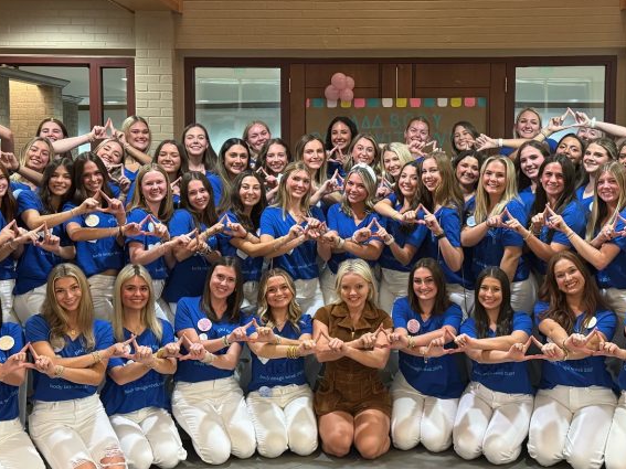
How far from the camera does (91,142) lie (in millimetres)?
6525

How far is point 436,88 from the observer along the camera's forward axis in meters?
9.00

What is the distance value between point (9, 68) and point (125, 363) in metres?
5.45

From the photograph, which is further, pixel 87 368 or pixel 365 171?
pixel 365 171

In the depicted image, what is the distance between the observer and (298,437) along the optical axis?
4863 millimetres

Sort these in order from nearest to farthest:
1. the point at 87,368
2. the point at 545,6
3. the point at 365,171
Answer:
the point at 87,368 < the point at 365,171 < the point at 545,6

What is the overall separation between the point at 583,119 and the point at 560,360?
2358mm

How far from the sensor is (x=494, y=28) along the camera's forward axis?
28.8 feet

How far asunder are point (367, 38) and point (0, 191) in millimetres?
4850

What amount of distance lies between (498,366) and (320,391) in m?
1.00

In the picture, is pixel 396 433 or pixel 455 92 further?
pixel 455 92

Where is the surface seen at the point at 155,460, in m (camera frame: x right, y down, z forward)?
(-0.81, 1.17, 4.72)

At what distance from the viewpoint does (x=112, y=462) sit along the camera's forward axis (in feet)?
14.7

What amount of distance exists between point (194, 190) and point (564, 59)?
5040 millimetres

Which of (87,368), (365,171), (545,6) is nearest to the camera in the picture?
(87,368)

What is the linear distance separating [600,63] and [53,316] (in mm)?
6353

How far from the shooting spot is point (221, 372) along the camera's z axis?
16.4ft

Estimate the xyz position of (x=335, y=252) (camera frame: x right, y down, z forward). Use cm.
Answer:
(14, 11, 549)

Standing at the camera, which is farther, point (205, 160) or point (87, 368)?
point (205, 160)

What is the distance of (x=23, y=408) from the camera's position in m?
5.09

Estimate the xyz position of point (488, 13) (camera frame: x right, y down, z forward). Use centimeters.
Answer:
(174, -218, 878)

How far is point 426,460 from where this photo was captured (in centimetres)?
482

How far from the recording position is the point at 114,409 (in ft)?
15.8
